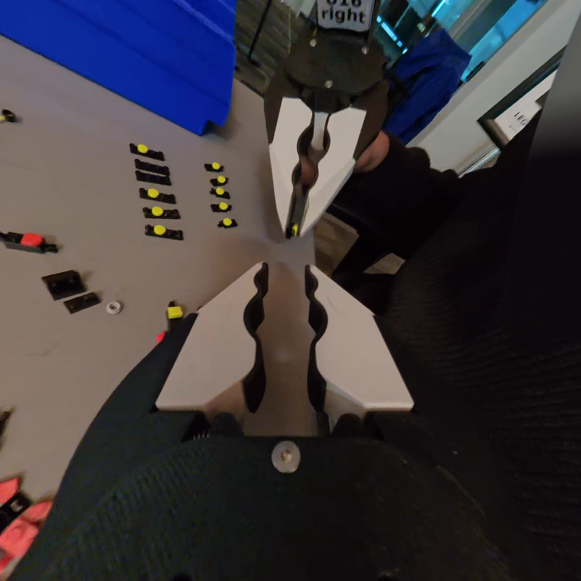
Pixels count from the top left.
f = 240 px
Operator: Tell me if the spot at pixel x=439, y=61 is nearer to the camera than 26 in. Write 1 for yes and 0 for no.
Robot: 0
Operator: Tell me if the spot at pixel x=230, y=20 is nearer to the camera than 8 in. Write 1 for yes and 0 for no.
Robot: 0
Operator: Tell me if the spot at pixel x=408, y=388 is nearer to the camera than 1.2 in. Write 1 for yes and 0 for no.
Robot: 0
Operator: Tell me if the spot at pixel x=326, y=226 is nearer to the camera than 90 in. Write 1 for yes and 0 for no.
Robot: 1
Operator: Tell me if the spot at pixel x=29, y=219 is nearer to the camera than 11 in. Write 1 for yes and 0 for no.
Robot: 1
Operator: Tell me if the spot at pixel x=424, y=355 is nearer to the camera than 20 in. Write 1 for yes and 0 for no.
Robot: 1
